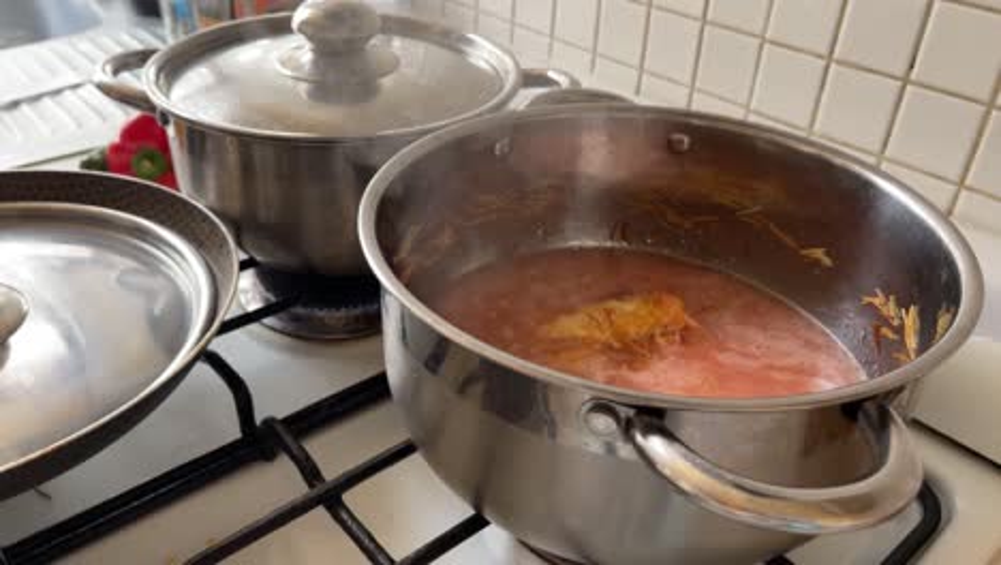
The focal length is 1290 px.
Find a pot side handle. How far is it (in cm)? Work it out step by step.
Position in the image: (786, 499)
Edge pixels: (636, 450), (918, 489)
Span in pixels = √((918 − 636)² + (489 − 450)²) = 285 px
Real span ≈ 9.8 cm
Distance = focal length × real span / span in pixels = 1290 × 9.8 / 285 = 44.4 cm
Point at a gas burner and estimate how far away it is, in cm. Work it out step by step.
Position in the image: (313, 302)
Edge pixels: (240, 289), (377, 315)
Span in pixels = √((377 − 240)² + (315 − 289)²) = 139 px
Real span ≈ 7.4 cm
Distance = focal length × real span / span in pixels = 1290 × 7.4 / 139 = 68.7 cm
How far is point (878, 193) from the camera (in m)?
0.596
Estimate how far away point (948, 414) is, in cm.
63.2
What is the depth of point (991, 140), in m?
0.645
